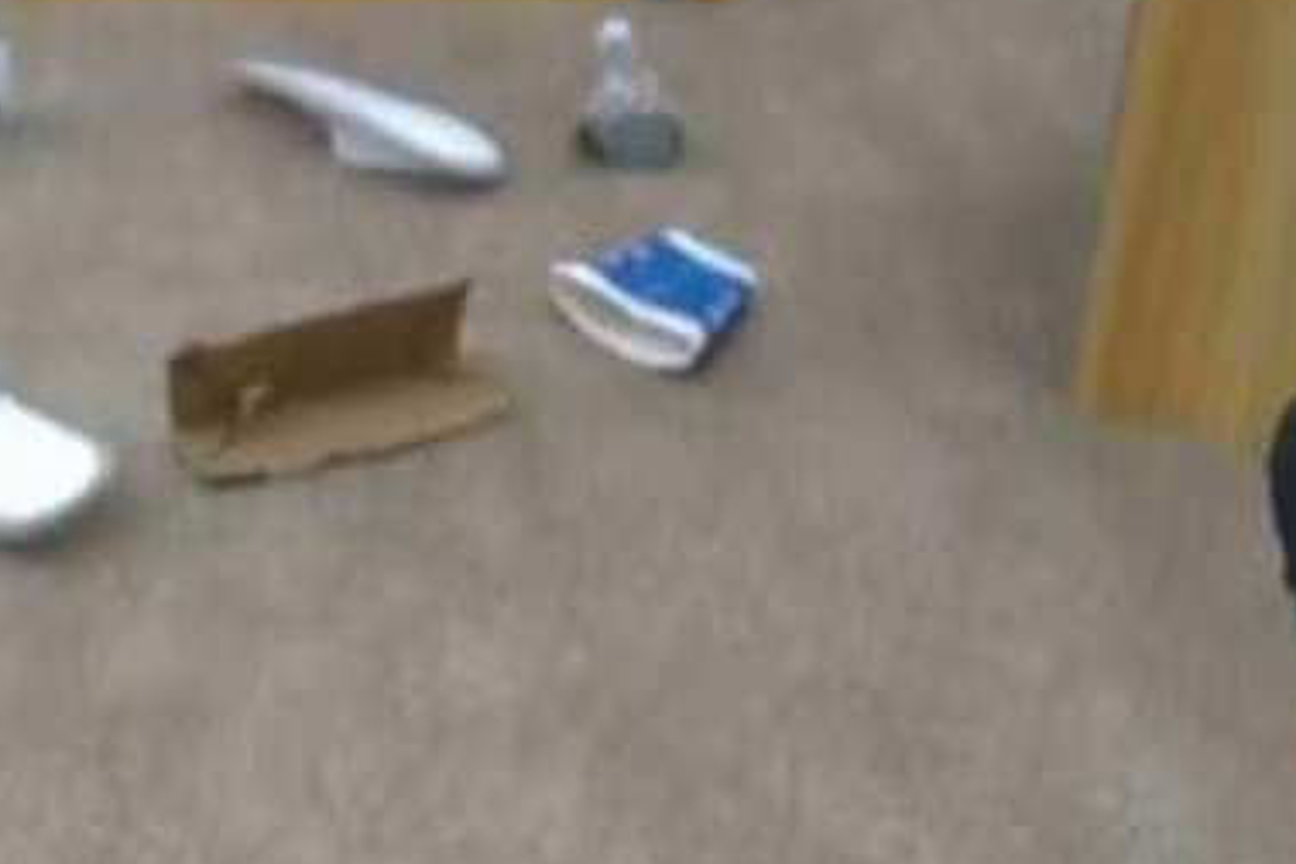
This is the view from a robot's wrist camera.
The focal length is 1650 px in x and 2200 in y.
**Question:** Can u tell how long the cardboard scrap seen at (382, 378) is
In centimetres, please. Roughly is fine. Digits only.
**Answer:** 20

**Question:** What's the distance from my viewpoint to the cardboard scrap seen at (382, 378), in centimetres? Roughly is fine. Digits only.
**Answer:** 105

